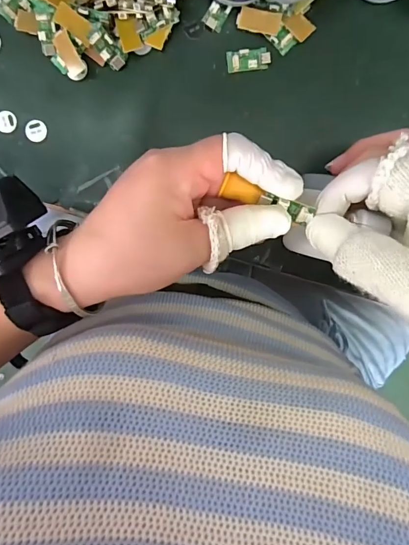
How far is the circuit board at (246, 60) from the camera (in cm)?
29.9
